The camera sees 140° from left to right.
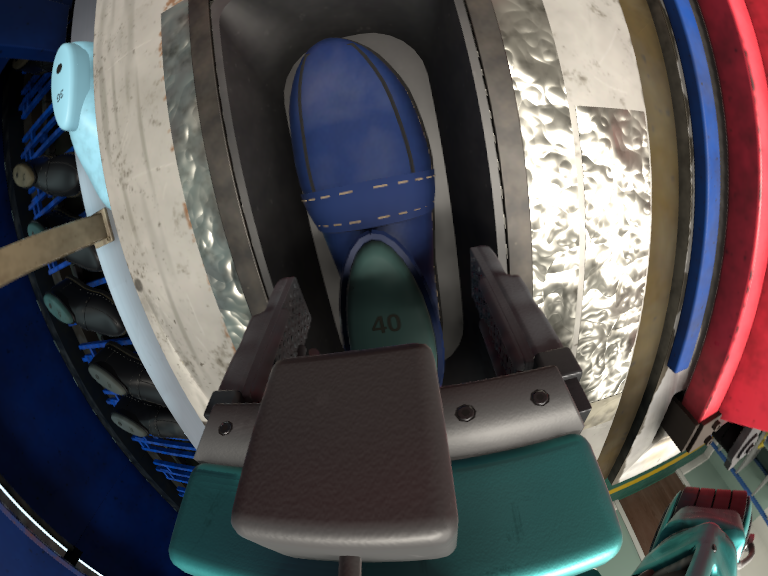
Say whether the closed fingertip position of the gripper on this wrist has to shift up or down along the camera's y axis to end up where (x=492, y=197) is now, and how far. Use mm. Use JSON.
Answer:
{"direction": "up", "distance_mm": 48}

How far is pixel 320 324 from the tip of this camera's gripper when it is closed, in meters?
0.10

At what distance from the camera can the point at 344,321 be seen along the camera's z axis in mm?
168

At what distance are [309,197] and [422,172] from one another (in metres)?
0.06

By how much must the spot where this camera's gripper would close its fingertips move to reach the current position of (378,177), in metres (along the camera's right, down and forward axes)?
(-0.004, -0.057, 0.001)

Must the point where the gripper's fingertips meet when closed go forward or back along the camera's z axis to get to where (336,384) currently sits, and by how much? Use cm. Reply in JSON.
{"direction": "back", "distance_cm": 10.8}

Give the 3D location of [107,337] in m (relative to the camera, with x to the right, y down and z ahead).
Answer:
(-0.693, 0.124, 0.566)

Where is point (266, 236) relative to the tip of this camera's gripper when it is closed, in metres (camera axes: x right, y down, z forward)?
(-0.072, -0.030, 0.023)

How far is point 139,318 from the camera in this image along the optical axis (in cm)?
33.1

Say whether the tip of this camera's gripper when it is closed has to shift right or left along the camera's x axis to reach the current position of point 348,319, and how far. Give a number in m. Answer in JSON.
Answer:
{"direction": "left", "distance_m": 0.019}

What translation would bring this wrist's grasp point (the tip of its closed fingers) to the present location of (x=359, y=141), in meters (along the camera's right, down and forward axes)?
(-0.014, -0.079, 0.001)

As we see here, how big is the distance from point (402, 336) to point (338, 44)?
0.574ft

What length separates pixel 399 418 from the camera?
0.04 metres

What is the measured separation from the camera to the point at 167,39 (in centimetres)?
12.5

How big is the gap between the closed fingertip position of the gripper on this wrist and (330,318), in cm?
10.8

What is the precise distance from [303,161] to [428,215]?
8.0 centimetres

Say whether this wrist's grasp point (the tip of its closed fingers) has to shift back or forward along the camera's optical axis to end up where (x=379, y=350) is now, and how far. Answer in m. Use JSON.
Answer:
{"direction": "back", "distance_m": 0.103}

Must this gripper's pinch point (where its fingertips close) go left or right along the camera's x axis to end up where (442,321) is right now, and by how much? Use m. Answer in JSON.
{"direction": "right", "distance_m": 0.045}

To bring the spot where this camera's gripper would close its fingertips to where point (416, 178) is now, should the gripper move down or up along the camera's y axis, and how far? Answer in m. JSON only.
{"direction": "up", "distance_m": 0.057}

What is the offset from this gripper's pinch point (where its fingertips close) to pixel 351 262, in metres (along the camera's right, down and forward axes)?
(-0.017, -0.011, -0.003)
